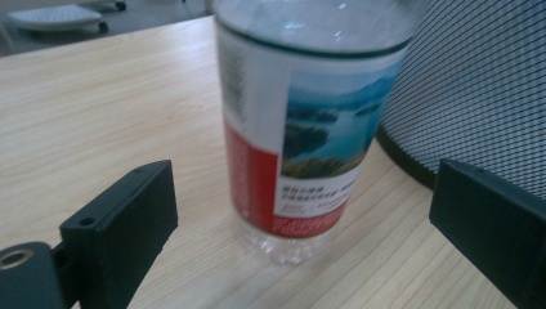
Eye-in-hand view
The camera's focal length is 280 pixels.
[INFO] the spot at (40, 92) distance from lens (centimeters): 25.8
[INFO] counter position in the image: (97, 102)
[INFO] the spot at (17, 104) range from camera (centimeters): 24.5
